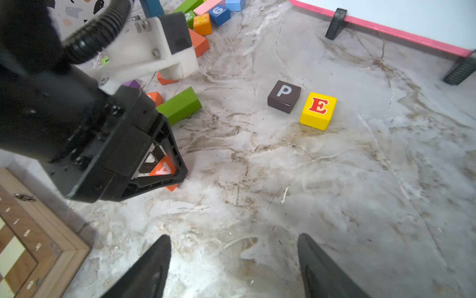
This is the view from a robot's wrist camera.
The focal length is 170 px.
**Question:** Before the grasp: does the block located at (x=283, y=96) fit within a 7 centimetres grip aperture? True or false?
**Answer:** True

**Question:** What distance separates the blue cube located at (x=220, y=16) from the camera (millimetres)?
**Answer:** It's about 298 millimetres away.

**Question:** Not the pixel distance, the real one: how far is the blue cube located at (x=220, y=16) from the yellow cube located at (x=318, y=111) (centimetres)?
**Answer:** Best guess: 24.7 centimetres.

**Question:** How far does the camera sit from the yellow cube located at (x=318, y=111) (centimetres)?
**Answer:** Looks like 17.5 centimetres.

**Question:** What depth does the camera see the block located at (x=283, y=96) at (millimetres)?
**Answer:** It's roughly 197 millimetres from the lens.

